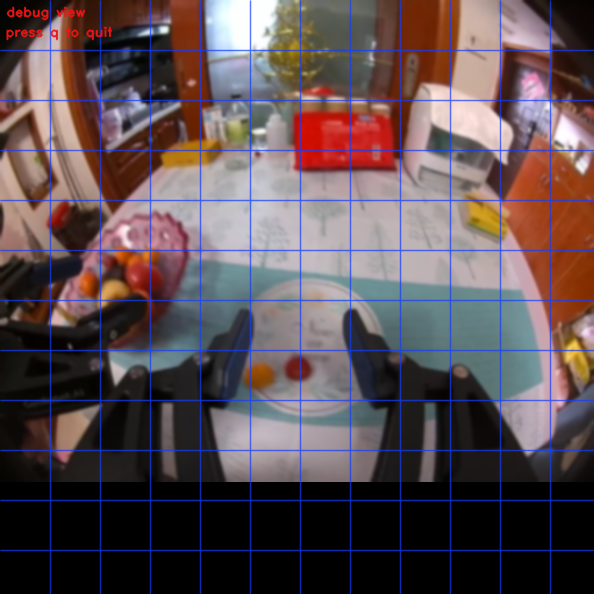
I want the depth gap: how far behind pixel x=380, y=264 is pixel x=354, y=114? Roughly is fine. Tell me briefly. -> 11 cm, approximately.
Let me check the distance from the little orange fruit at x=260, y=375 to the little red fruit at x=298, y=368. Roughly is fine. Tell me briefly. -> About 5 cm.
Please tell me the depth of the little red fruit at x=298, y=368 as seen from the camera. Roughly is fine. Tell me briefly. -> About 25 cm.
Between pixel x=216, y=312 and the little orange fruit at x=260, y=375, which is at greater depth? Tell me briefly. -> Pixel x=216, y=312 is the more distant one.
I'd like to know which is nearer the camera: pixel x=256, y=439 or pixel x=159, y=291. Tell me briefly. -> Pixel x=256, y=439, by the look of it.
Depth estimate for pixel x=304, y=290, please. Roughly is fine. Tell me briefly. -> Roughly 35 cm from the viewpoint.
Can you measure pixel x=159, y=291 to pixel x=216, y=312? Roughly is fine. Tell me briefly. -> 10 cm or so.
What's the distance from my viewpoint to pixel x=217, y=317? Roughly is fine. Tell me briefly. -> Depth: 31 cm.
